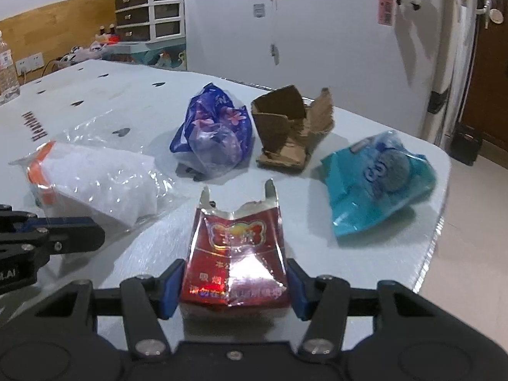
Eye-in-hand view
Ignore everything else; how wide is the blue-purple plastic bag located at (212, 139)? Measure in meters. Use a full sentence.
Measured across, the blue-purple plastic bag located at (212, 139) comes to 0.072 m.
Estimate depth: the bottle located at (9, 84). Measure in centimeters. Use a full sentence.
The distance between the lens and the bottle located at (9, 84) is 60.0 cm.
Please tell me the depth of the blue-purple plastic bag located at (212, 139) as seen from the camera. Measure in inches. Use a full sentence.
Along the camera's viewing axis, the blue-purple plastic bag located at (212, 139) is 9.9 in out.
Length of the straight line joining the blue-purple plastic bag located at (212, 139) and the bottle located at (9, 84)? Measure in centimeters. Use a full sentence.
Measured in 3D, the distance from the blue-purple plastic bag located at (212, 139) to the bottle located at (9, 84) is 79.1 cm.
